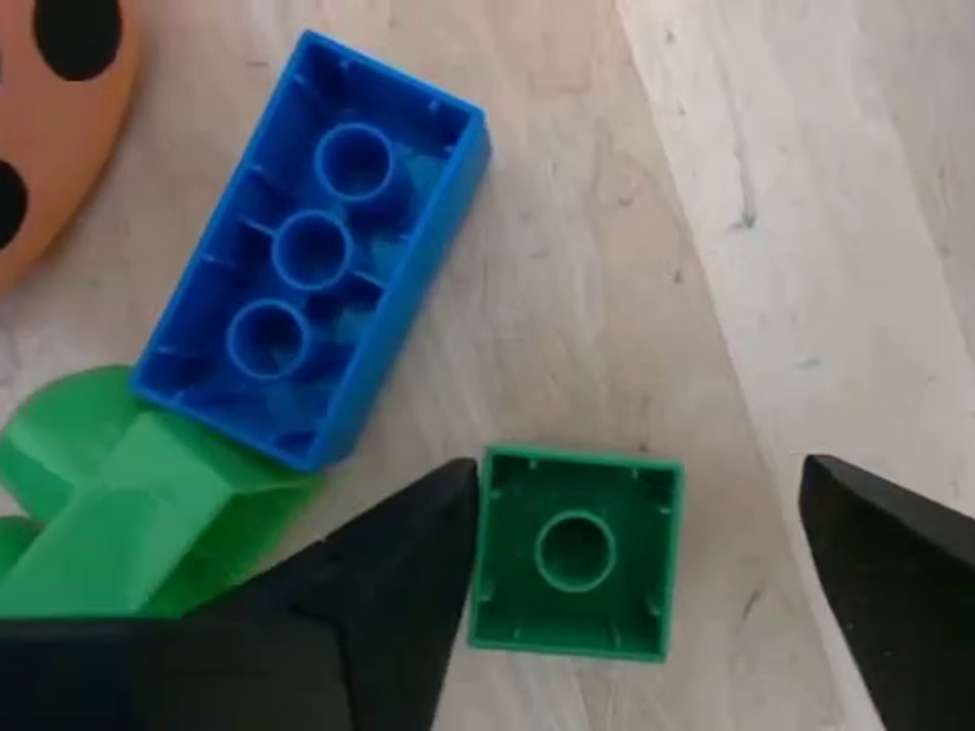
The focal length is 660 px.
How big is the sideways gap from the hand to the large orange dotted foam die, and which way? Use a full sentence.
The sideways correction needed to align the end effector with the large orange dotted foam die is 9.2 cm left.

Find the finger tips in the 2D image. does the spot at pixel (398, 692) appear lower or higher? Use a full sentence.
The spot at pixel (398, 692) is lower in the 2D image.

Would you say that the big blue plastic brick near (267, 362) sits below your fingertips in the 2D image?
No.

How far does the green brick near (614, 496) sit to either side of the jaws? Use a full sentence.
To be in line with the green brick near (614, 496), the fingertips should slide 0.3 cm left.

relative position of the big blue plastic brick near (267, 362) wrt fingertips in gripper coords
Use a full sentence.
The move that takes the tool tip to the big blue plastic brick near (267, 362), in its own frame, is 6.1 cm left, 1.9 cm up and 0.4 cm forward.

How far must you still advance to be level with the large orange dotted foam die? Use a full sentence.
In the pointing direction, the distance still to close between the jaws and the large orange dotted foam die is 1.0 cm.

